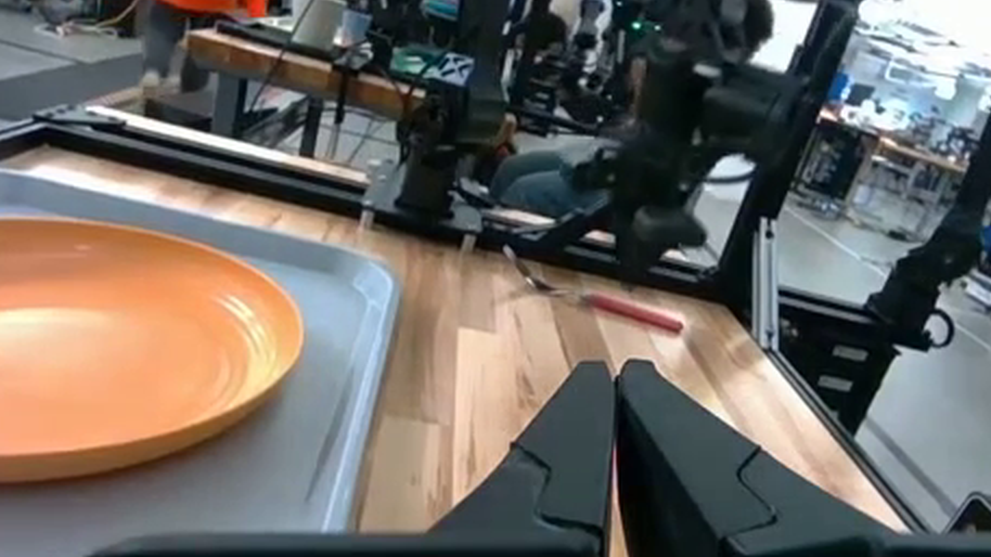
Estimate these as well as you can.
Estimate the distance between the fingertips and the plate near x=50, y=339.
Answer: 41.5 cm, roughly.
